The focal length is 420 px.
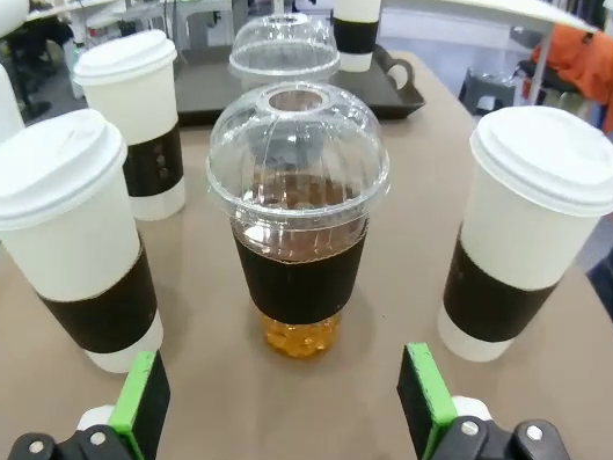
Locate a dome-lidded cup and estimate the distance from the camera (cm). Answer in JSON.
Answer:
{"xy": [298, 219], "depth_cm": 17.5}

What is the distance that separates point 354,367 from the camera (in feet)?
0.915

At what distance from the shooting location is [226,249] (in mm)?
365

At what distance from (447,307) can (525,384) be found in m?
0.085

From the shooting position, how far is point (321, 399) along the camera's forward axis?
0.855 ft

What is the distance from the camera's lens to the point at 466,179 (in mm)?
453

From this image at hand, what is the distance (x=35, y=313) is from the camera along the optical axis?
302 mm

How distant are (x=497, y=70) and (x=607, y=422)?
396.6 cm

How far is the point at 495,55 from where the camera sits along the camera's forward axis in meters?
3.855

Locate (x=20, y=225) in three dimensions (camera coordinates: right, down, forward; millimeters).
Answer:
(-126, -3, 155)

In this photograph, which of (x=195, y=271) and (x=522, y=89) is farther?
(x=522, y=89)

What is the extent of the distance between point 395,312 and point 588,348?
170mm

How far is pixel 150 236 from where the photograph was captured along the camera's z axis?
1.232 ft

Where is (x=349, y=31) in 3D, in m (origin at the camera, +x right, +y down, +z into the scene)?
(0.072, -0.322, 0.630)

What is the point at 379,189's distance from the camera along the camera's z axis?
18.6cm

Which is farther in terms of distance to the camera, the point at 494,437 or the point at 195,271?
the point at 195,271

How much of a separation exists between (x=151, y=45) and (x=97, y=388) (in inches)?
10.21

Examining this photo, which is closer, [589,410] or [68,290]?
[68,290]
